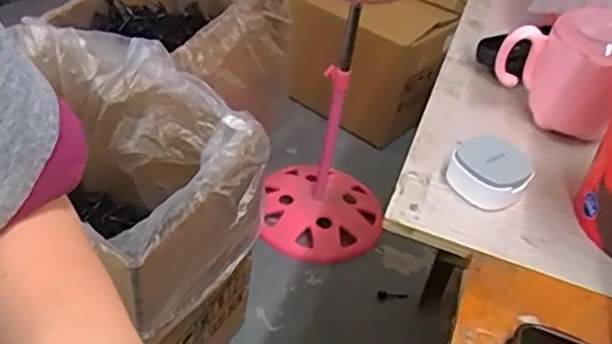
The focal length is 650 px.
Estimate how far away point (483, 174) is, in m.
0.475
